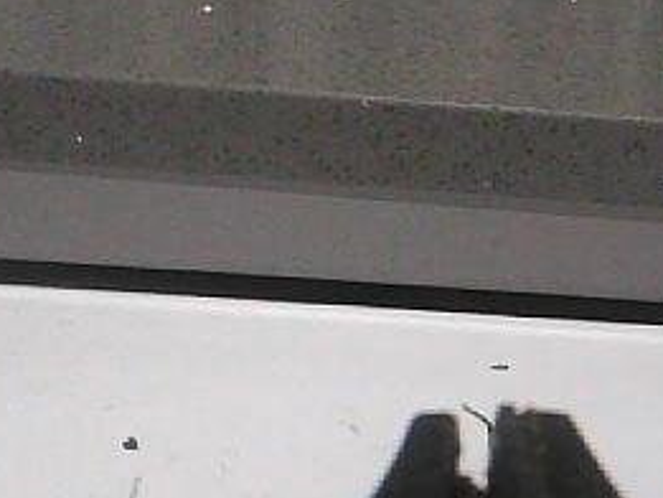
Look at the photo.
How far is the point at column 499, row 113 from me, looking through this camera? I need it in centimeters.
Roughly 49.7 cm from the viewpoint.
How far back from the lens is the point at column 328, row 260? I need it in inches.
The point at column 328, row 260 sits about 21.3 in away.
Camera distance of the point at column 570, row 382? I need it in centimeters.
Roughly 48.8 cm.
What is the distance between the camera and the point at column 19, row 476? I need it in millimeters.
Its depth is about 429 mm.
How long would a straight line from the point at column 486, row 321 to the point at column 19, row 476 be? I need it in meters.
~0.201 m
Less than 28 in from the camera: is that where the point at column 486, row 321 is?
Yes.
